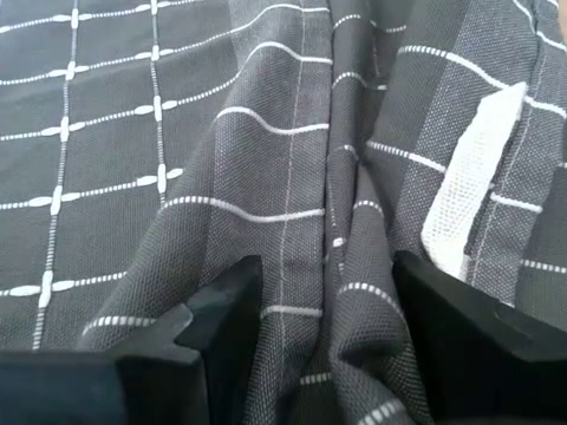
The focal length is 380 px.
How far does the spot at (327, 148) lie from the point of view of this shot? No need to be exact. Approx. 12 centimeters
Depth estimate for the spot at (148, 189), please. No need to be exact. Approx. 12 centimeters
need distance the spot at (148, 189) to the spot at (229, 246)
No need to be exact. Approx. 4 centimeters
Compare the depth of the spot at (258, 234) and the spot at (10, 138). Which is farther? The spot at (10, 138)
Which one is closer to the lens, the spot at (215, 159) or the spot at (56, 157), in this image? The spot at (215, 159)
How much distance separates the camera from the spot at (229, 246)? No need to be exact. Approx. 11 centimeters
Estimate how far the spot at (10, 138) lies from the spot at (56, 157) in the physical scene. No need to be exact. Approx. 2 centimeters
